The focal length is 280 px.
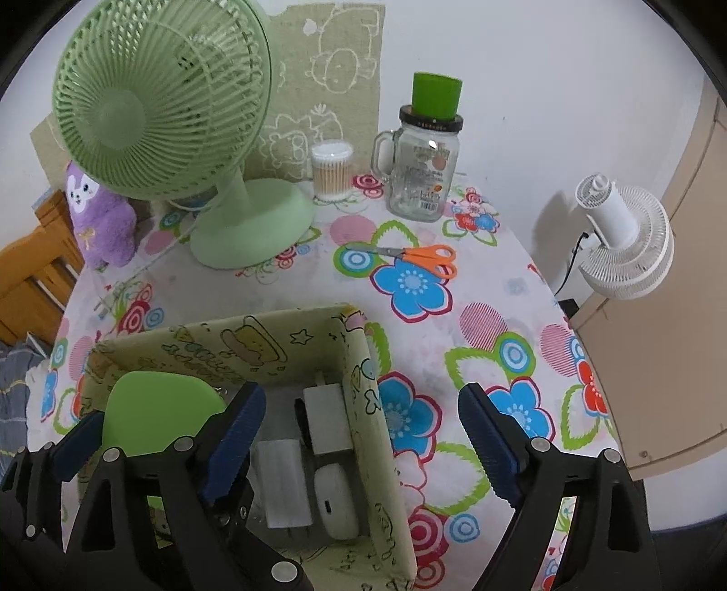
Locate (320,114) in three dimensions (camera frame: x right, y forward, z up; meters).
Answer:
(-0.059, 0.325, 0.280)

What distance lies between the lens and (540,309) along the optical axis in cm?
27.5

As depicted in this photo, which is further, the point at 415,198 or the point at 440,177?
the point at 415,198

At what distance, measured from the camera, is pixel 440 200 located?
1.023ft

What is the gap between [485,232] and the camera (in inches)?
13.49

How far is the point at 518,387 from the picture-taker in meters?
0.225

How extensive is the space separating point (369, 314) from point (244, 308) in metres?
0.127

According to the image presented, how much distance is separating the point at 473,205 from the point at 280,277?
0.298 meters

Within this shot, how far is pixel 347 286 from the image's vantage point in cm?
28.5

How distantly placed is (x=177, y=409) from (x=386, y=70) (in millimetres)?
439

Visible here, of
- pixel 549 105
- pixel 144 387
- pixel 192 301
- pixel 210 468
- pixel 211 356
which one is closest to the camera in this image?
pixel 210 468

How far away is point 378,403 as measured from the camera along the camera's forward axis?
126 millimetres

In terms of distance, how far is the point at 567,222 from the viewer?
2.001 feet

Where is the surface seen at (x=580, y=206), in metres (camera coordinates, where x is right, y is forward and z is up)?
(0.435, 0.401, 0.209)

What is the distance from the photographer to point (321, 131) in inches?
13.70

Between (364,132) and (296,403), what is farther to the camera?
(364,132)

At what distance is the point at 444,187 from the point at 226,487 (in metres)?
0.337
